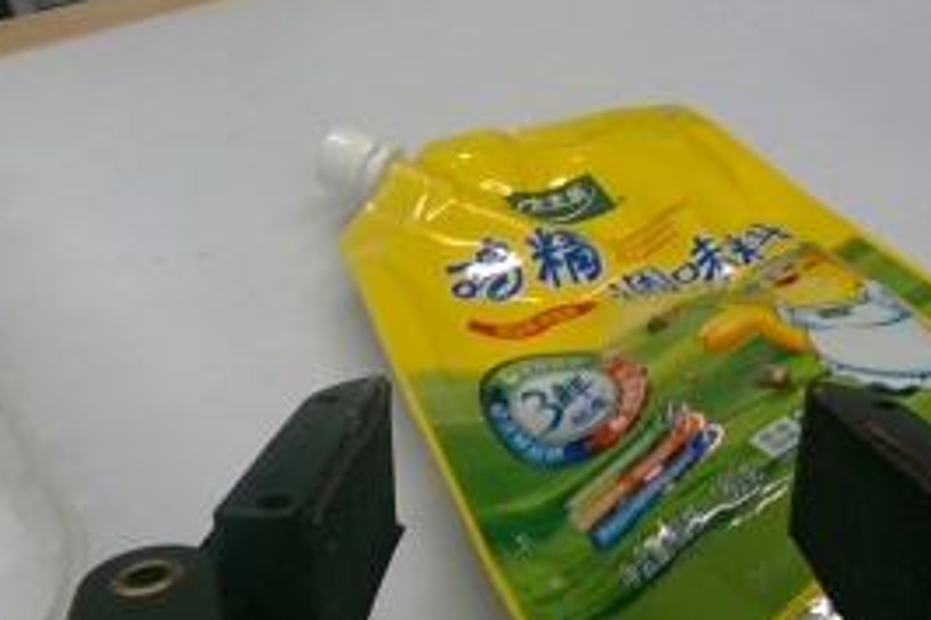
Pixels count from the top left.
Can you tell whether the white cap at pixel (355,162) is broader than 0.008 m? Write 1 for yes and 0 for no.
1
